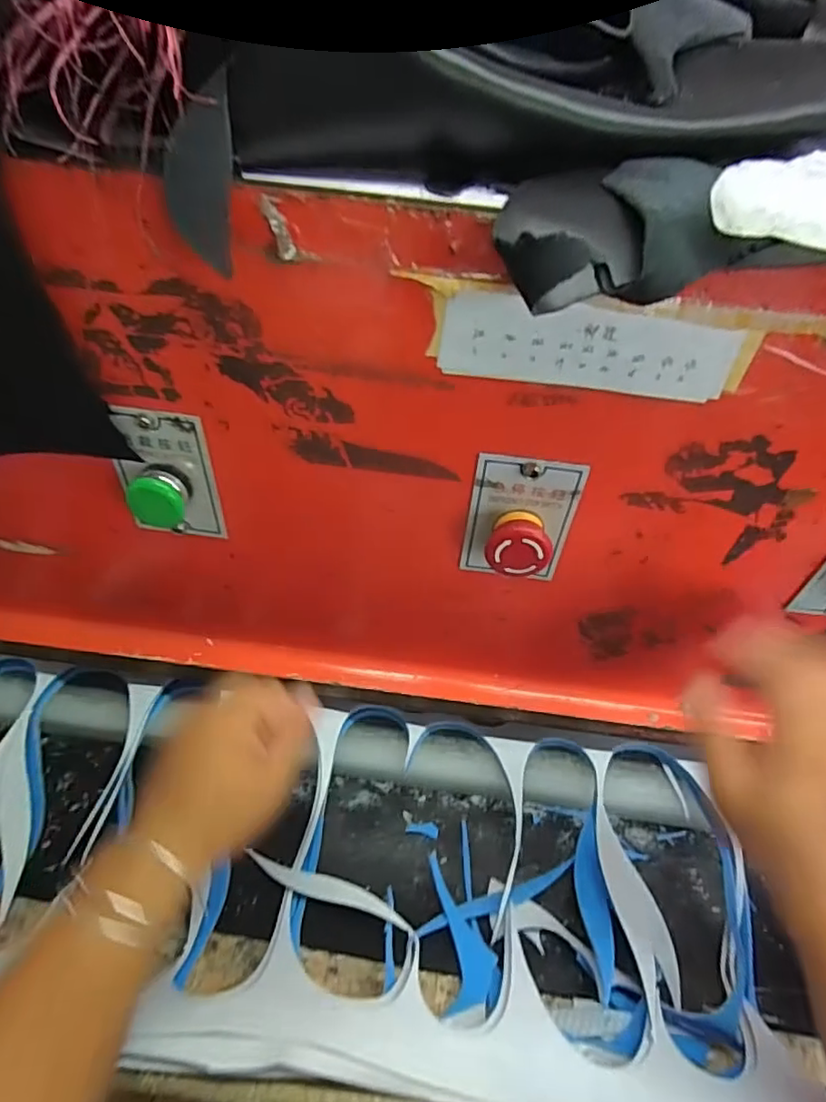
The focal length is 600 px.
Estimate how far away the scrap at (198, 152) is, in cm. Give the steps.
Edge pixels: (224, 54), (224, 277)
Real size ≈ 8.9 cm
Size in pixels = 277 − 54 = 223 px
Distance from the camera = focal length × real size ÷ size in pixels = 600 × 8.9 ÷ 223 = 23.9 cm
